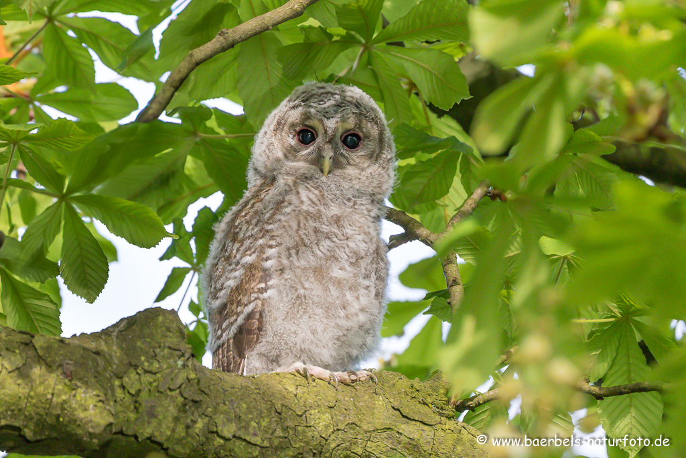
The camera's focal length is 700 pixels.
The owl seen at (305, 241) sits 63.6 cm from the camera.
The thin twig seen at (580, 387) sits 51.9 cm from the camera.
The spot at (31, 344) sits 40.9 cm from the camera.
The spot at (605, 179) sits 58.9 cm from the camera.
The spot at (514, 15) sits 28.5 cm from the camera.
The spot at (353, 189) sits 70.0 cm from the camera.
